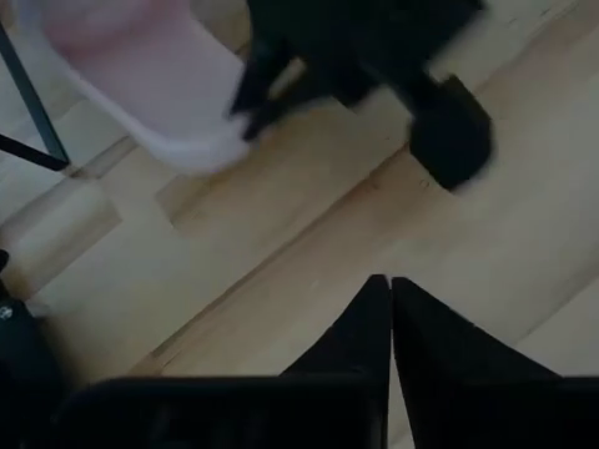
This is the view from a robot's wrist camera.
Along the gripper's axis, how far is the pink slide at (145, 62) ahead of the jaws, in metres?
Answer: 0.208
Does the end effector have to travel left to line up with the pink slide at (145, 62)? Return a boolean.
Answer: True
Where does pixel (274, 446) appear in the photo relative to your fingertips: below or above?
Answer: Below
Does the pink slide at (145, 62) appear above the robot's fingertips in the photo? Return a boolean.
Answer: True
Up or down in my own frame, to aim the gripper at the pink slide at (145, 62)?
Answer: up
